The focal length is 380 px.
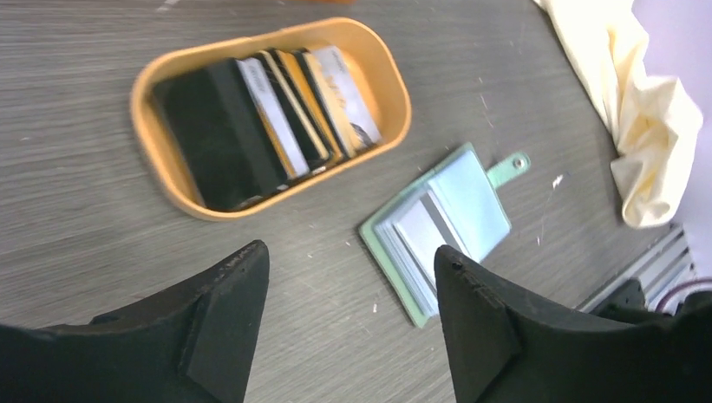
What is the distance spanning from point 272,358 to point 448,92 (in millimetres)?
297

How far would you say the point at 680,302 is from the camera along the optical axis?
592 millimetres

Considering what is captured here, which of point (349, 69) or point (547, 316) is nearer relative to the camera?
point (547, 316)

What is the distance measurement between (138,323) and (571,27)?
596mm

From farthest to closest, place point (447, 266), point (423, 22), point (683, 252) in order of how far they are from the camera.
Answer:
point (683, 252), point (423, 22), point (447, 266)

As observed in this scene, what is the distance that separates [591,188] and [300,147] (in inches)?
16.99

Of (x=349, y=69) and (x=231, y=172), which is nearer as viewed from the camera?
(x=231, y=172)

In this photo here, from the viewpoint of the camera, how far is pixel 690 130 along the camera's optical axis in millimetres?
493

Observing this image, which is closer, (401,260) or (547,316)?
(547,316)

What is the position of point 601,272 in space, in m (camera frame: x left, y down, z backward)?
(-0.323, 0.094, -0.488)

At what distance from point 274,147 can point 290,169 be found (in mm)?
23

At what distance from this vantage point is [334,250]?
293mm

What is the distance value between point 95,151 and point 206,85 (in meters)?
0.076

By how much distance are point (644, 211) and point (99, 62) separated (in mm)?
619

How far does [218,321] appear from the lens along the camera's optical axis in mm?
94

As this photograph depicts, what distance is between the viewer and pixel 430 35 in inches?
15.06

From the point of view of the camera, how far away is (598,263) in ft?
1.599

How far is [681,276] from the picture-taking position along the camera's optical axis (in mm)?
607

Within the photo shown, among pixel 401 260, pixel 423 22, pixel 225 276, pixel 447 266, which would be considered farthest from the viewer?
pixel 423 22

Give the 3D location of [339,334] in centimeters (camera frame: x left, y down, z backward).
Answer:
(1.3, 10.2, -28.6)

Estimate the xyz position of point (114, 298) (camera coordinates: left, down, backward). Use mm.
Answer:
(141, 57, -216)

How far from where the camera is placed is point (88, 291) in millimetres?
210

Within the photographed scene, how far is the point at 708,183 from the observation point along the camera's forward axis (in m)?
0.591
